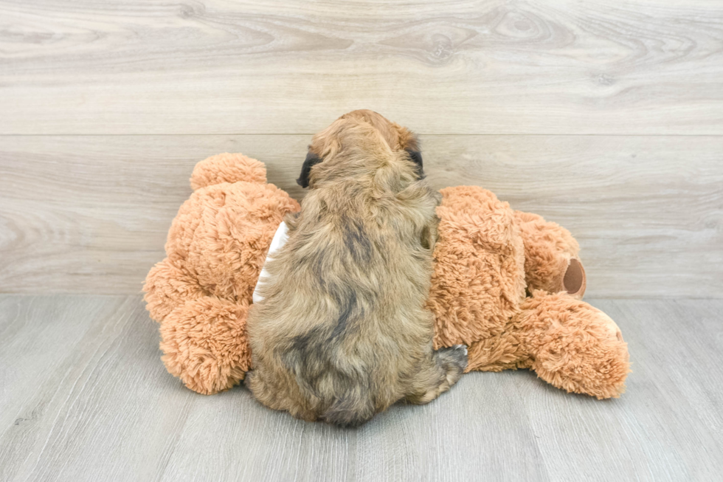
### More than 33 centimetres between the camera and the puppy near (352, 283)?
yes

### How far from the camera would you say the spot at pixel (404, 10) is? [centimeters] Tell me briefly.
59.3 centimetres from the camera.

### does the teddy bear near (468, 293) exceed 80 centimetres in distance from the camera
no

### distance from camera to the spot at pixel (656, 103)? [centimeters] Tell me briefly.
62.1 centimetres.

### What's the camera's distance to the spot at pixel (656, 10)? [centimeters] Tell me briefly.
About 59.3 centimetres from the camera.

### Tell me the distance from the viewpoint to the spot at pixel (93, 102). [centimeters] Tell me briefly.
Estimated at 63.7 centimetres.

